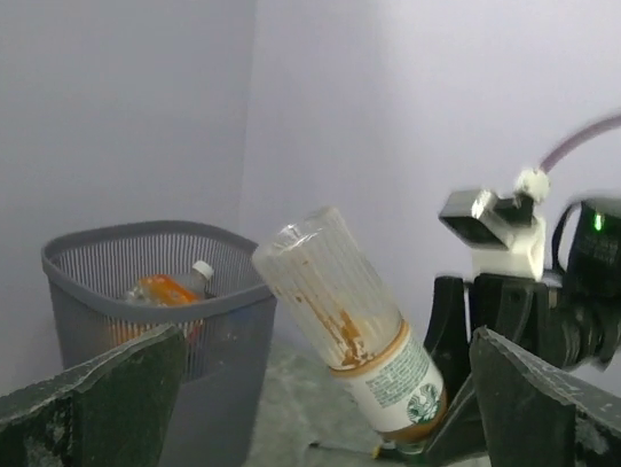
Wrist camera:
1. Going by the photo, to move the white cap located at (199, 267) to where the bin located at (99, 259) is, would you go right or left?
left
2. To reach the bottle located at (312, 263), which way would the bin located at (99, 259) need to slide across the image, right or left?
right
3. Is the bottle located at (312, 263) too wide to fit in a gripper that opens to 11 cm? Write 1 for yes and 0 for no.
0
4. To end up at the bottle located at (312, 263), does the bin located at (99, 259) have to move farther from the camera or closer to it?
closer
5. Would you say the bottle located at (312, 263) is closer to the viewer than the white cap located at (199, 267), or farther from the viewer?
closer
